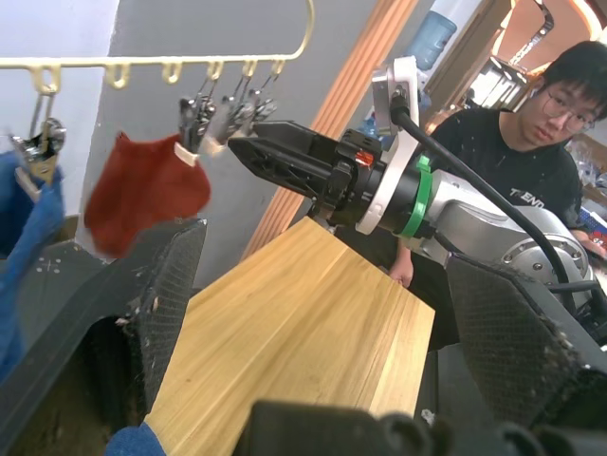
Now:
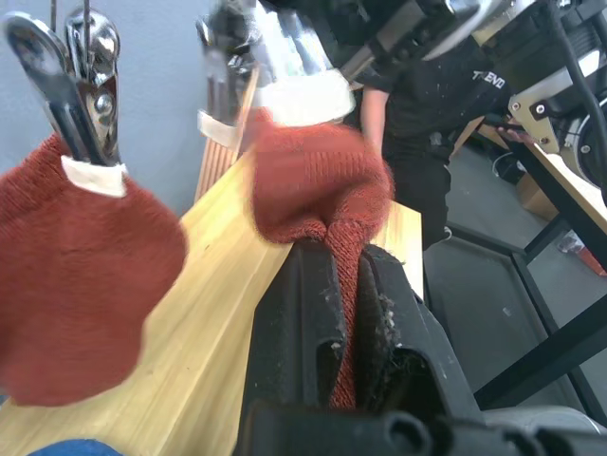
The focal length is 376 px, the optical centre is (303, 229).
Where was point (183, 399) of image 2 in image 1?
[215, 400]
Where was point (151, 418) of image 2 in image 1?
[188, 407]
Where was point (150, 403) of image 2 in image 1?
[190, 395]
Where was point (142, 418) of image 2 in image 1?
[182, 405]
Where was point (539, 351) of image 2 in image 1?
out of view
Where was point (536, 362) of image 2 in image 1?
out of view
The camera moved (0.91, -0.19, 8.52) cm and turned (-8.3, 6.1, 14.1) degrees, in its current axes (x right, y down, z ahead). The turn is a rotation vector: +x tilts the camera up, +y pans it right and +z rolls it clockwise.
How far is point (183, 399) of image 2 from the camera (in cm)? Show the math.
In image 1: (215, 400)
Lens distortion: small
With the camera's turn undone = (215, 400) rotated by (8.3, -6.1, -14.1) degrees = (215, 362)
Shift in y = 362 − 399 = -37 px
Pixels from centre = 362 − 229 = 133 px
Depth = (focal length × move down − pixels from centre × move ahead) / shift = (376 × (-0.19) − 133 × 8.52) / (-37) = (-71.44 − 1133.16) / (-37) = -1204.6 / (-37) = 32.6 cm
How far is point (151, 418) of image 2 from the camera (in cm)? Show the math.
In image 1: (188, 407)
Lens distortion: small
With the camera's turn undone = (188, 407) rotated by (8.3, -6.1, -14.1) degrees = (191, 375)
Shift in y = 375 − 418 = -43 px
Pixels from centre = 375 − 229 = 146 px
Depth = (focal length × move down − pixels from centre × move ahead) / shift = (376 × (-0.19) − 146 × 8.52) / (-43) = (-71.44 − 1243.92) / (-43) = -1315.36 / (-43) = 30.6 cm
